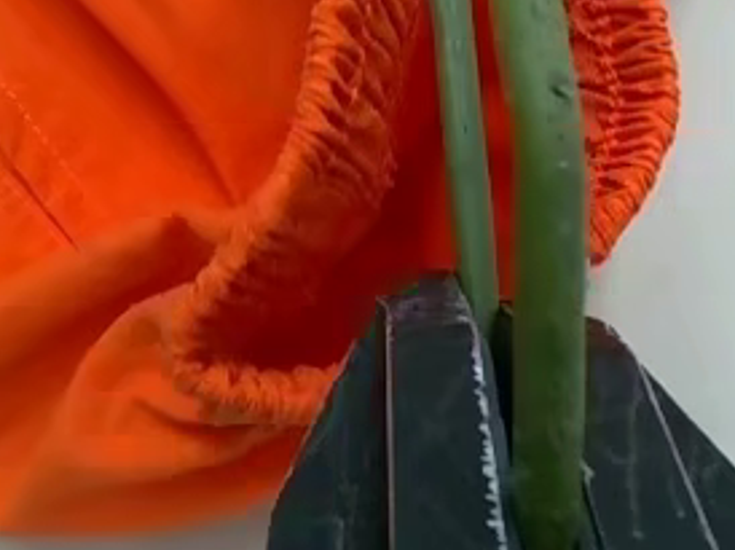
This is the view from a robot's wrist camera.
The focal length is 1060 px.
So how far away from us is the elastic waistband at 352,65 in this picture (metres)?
0.094 m

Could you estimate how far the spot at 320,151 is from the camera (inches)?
3.7 in

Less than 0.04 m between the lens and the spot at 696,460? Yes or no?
no

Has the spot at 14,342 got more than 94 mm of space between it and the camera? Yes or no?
yes

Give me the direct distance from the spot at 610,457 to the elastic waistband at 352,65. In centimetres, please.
4.4 cm

